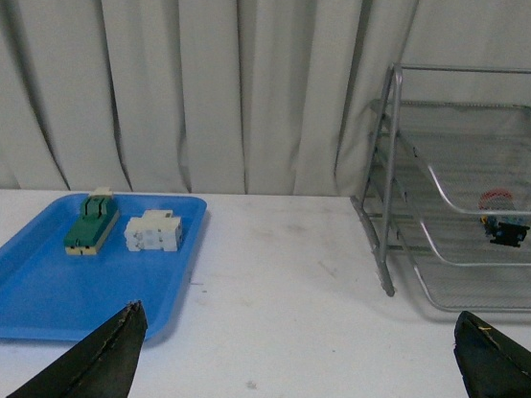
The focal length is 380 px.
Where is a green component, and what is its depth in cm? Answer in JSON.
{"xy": [99, 209], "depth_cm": 61.5}
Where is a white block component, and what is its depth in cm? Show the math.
Position in the image: (156, 230)
Edge pixels: (126, 230), (181, 230)
Apparent span = 181 - 126 = 55 px
True span ≈ 8.1 cm
Depth = focal length * true span / apparent span = 380 * 8.1 / 55 = 56.0 cm
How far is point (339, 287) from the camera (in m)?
0.518
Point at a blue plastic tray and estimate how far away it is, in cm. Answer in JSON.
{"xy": [34, 292], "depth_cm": 50.6}
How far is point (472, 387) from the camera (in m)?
0.092
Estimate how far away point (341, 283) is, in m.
0.526
